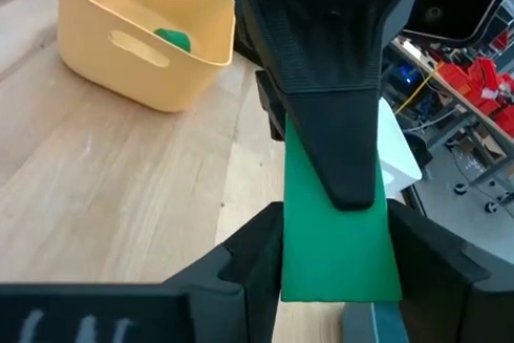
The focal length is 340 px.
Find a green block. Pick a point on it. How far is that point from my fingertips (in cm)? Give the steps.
Where the fingertips would meet: at (327, 214), depth ≈ 10.9 cm
Green block: at (340, 268), depth ≈ 8.8 cm
Ahead = object depth - fingertip depth = 8.8 - 10.9 = -2.1 cm
Right of the fingertips ≈ 0.1 cm
Down from the fingertips ≈ 1.0 cm
Distance = √(ahead² + right² + down²) = √((-2.1)² + 0.1² + 1.0²) = 2.3 cm
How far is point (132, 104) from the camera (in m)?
0.313
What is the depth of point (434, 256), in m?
0.069
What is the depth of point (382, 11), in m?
0.106
